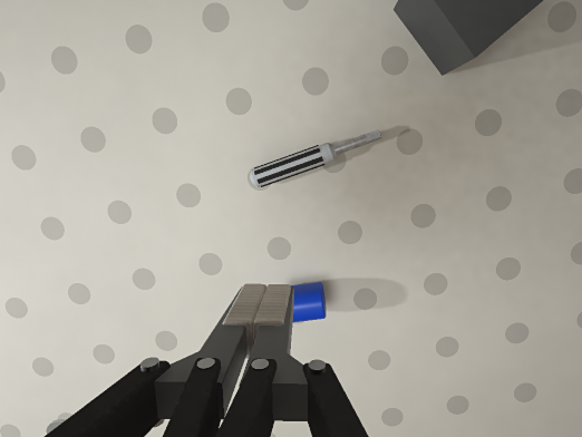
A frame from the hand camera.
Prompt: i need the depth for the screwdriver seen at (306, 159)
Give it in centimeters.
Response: approximately 25.0cm

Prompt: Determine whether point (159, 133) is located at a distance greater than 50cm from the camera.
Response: no

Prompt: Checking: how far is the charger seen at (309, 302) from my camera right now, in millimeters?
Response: approximately 257mm

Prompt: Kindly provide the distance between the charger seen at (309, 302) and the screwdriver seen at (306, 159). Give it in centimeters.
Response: approximately 10.3cm

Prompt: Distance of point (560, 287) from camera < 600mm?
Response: yes

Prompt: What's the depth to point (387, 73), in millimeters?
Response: approximately 246mm

